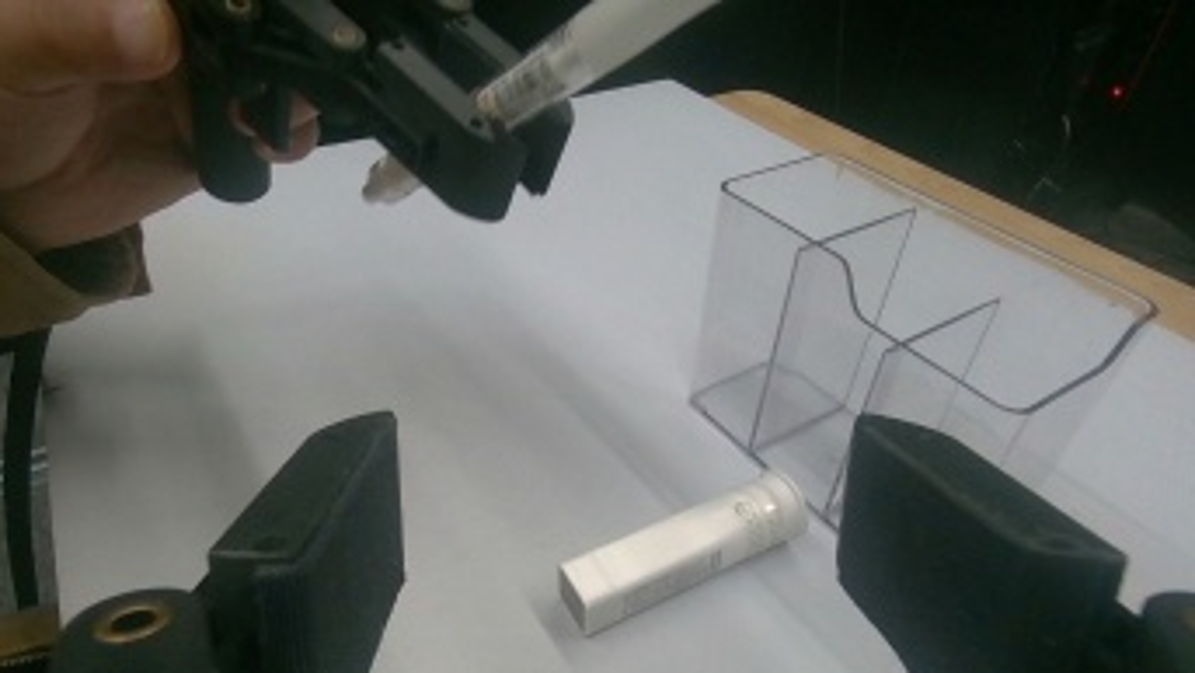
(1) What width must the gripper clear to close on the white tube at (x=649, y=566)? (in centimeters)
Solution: Somewhere near 2.3 cm.
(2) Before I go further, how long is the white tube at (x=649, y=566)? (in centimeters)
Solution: I make the white tube at (x=649, y=566) about 9.2 cm.
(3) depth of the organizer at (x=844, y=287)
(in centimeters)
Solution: Roughly 23.8 cm.
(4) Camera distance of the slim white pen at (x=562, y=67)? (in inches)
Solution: Depth: 5.9 in.
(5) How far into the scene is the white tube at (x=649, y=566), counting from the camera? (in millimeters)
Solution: Its depth is about 245 mm.
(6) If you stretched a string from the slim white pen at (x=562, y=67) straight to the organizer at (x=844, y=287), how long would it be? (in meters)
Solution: 0.129 m
